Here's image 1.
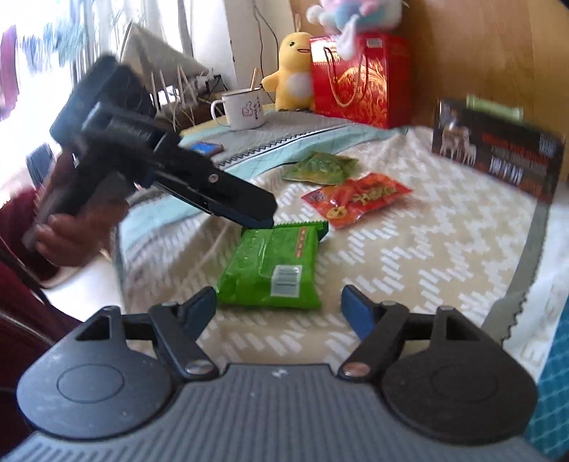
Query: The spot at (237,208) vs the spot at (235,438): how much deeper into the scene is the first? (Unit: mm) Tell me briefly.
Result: 115 mm.
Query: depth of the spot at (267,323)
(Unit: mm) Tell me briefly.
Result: I'd estimate 145 mm.
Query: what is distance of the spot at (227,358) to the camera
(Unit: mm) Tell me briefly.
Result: Its depth is about 129 mm.
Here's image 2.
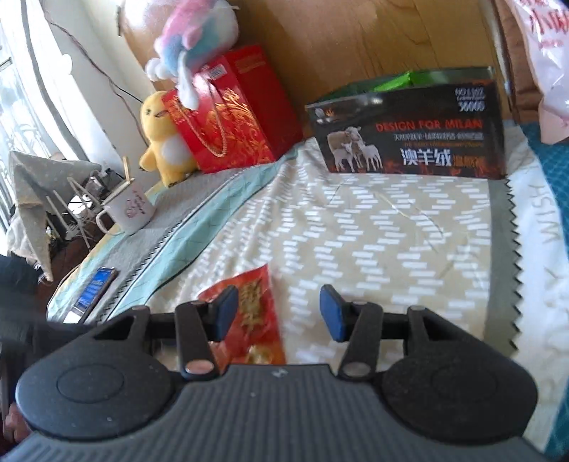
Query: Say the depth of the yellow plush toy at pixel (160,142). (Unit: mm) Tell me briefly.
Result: Depth: 507 mm.
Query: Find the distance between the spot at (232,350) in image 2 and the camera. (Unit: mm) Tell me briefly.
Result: About 156 mm.
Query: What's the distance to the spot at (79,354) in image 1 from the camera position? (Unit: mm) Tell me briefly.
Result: I'd say 47 mm.
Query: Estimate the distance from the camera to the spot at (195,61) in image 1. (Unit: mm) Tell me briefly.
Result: About 732 mm.
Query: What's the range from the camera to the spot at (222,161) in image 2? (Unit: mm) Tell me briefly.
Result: 485 mm or so.
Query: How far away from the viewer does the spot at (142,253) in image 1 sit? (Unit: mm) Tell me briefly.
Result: Somewhere near 215 mm.
